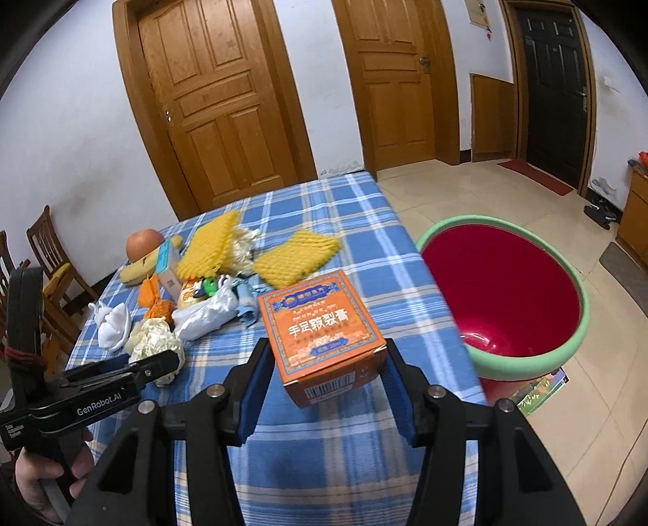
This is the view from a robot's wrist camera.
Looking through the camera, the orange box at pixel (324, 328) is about 10 cm away.
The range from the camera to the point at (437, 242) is 32 cm.
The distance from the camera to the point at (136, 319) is 27 cm.
